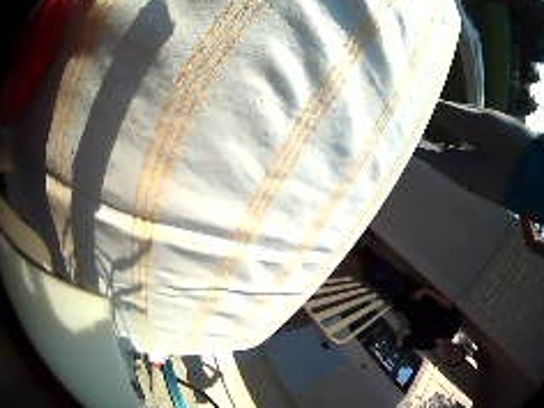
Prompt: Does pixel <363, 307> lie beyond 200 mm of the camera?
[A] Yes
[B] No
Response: A

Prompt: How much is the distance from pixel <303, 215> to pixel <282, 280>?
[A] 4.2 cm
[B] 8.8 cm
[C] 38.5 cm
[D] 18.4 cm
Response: B

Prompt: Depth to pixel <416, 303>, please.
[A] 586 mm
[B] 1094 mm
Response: B

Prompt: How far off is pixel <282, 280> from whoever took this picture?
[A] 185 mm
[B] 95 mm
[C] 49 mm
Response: A

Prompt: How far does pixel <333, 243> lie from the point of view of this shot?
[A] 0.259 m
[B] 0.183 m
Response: B

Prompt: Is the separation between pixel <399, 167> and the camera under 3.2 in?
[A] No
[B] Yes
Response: A

